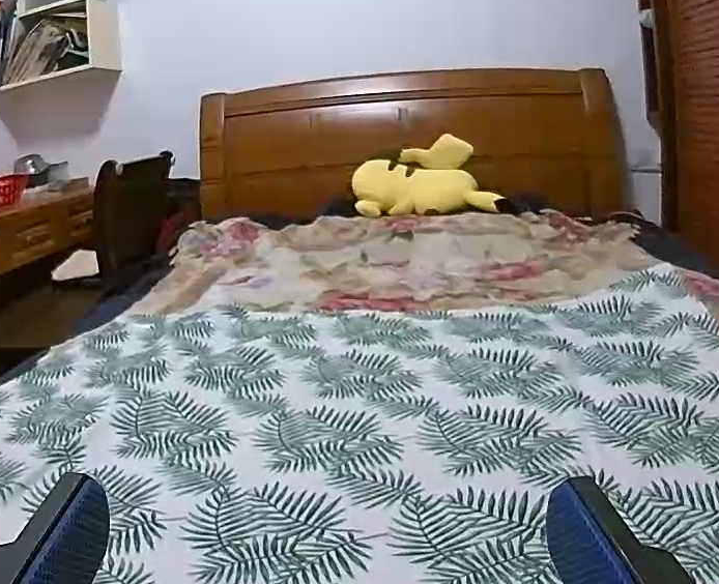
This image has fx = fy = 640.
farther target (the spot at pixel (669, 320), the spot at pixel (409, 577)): spot at pixel (669, 320)
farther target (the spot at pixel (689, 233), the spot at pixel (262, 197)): spot at pixel (262, 197)
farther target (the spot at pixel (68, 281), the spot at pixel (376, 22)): spot at pixel (376, 22)
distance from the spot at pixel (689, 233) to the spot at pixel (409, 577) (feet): 4.9
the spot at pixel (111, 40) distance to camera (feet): 6.9
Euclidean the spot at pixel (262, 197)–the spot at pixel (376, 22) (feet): 2.4
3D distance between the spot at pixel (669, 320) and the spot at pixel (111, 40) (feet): 6.7
